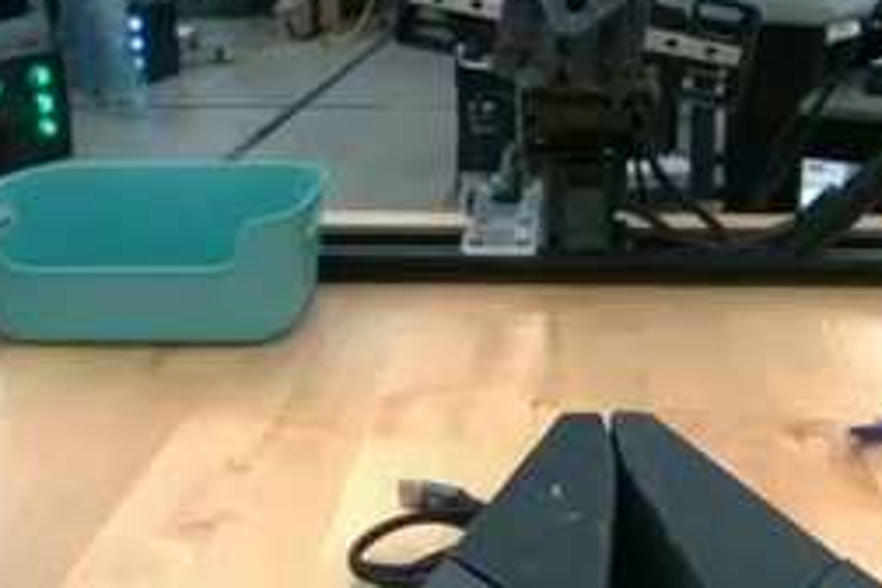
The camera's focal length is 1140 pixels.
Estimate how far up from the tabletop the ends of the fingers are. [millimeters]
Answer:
201
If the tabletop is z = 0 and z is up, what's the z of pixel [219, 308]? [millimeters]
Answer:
20
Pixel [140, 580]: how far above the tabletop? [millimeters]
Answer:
0
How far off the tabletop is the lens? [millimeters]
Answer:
257
